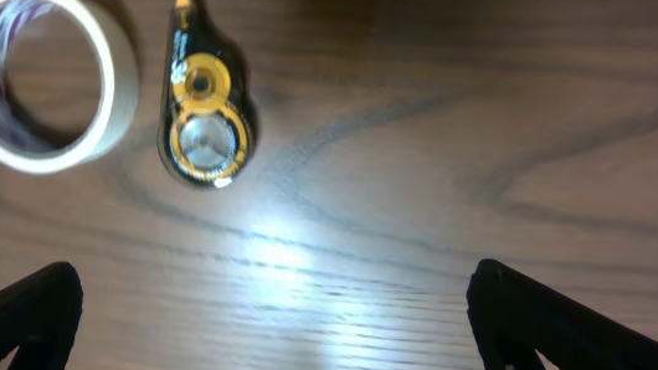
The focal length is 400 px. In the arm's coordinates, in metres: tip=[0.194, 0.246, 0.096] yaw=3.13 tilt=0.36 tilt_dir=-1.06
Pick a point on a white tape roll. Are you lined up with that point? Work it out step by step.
White tape roll: at (21, 0)
Where the gripper would land: (312, 192)
Error right in the picture: about -0.141 m
Error up in the picture: about 0.092 m
Picture right, in the arm's axes = (cos(yaw), sin(yaw)) = (cos(3.13), sin(3.13)) = (-1.000, 0.012)
Picture up, in the arm's axes = (-sin(yaw), cos(yaw)) = (-0.012, -1.000)
Move = error right * picture right + error up * picture up = -0.141 * (-1.000, 0.012) + 0.092 * (-0.012, -1.000) = (0.140, -0.094) m
New position = tip + move = (0.194, 0.246) + (0.140, -0.094) = (0.334, 0.152) m
Distance to move = sqrt(0.140^2 + (-0.094)^2) = 0.169 m
Lined up (within 0.02 m)? 0.169 >= 0.02, so no
